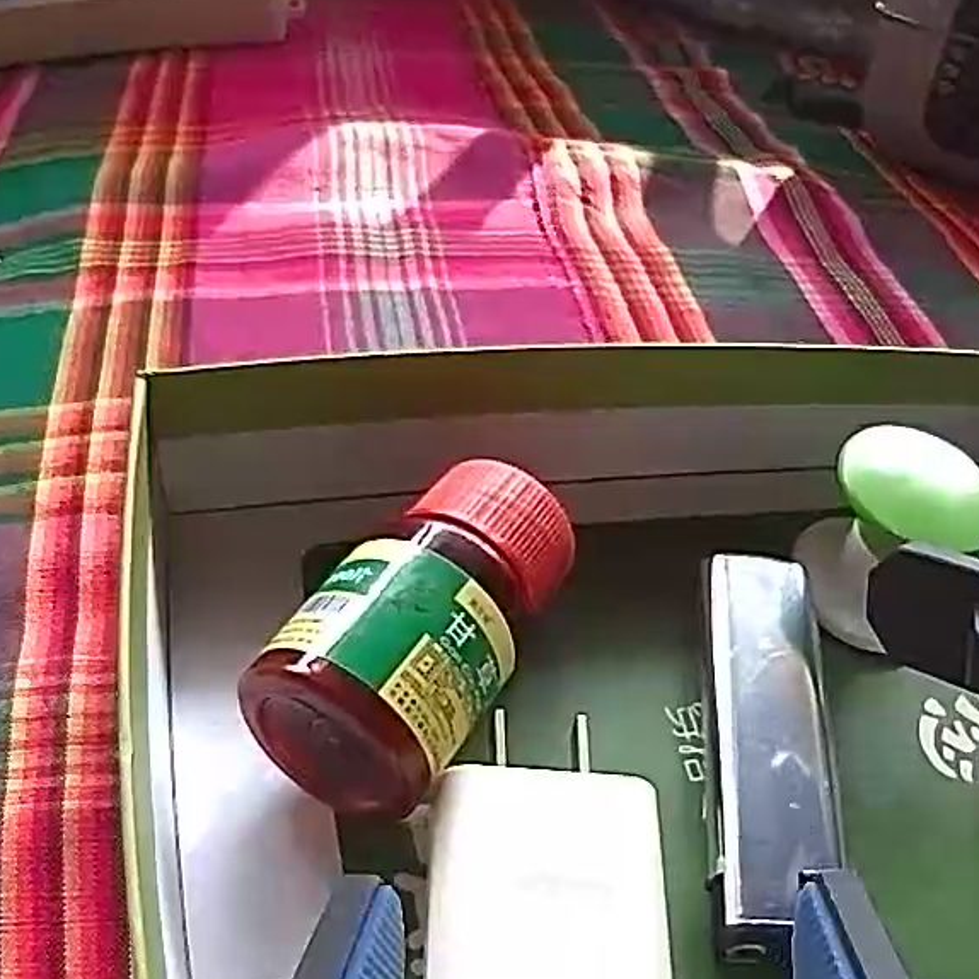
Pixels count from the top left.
Turn the image a quarter turn anticlockwise: which of the white charger or the red-capped bottle at pixel [405, 648] is then nearer the right-hand edge?
Options: the white charger | the red-capped bottle
the white charger

If the image is covered over from the bottom upward, is the red-capped bottle at pixel [405, 648] hidden before the white charger?
Options: yes | no
no

